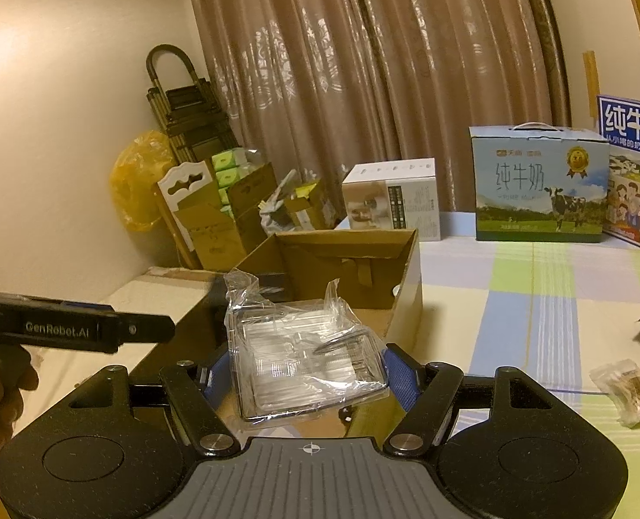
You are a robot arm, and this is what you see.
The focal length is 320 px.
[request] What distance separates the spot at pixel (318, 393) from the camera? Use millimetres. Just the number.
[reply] 116
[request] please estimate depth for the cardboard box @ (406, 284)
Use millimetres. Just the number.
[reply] 311
